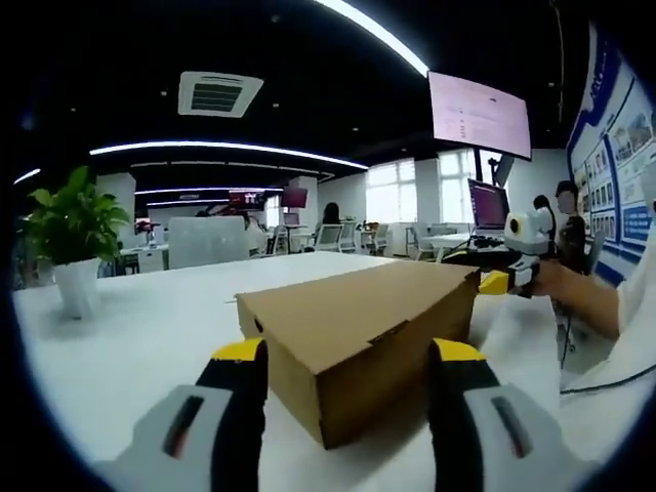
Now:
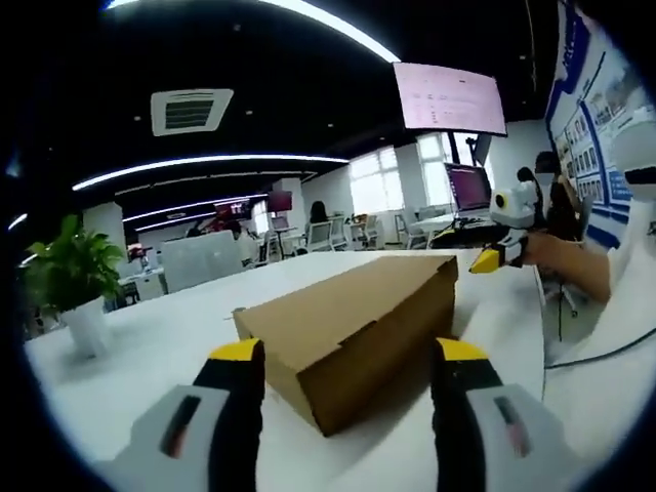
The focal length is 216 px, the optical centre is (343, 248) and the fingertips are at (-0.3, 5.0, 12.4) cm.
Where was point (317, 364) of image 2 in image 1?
[332, 368]
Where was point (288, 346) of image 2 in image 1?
[298, 342]
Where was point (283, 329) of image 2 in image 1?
[291, 322]
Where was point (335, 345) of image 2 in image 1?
[362, 345]
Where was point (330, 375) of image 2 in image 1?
[342, 379]
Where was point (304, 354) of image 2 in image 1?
[318, 354]
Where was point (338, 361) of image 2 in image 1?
[352, 365]
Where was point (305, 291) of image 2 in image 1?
[318, 283]
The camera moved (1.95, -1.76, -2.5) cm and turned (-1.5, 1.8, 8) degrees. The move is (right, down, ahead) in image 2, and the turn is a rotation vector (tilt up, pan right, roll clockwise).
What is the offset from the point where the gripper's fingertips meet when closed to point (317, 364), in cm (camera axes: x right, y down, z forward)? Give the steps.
In image 1: (332, 368)
Lens distortion: too large to triangulate
Estimated depth ≈ 13.1 cm
Right of the camera ≈ -1.8 cm
Down from the camera ≈ 7.8 cm
From the fingertips = (right, down, depth) - fingertips = (-1.8, 7.8, 13.1) - (-0.3, 5.0, 12.4) = (-1.5, 2.8, 0.7) cm
Would the fingertips close on that exact spot? no
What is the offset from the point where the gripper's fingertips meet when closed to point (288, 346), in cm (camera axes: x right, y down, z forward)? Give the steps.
In image 1: (298, 342)
Lens distortion: too large to triangulate
Estimated depth ≈ 15.3 cm
Right of the camera ≈ -4.3 cm
Down from the camera ≈ 7.7 cm
From the fingertips = (right, down, depth) - fingertips = (-4.3, 7.7, 15.3) - (-0.3, 5.0, 12.4) = (-4.0, 2.7, 2.9) cm
Would the fingertips close on that exact spot? no
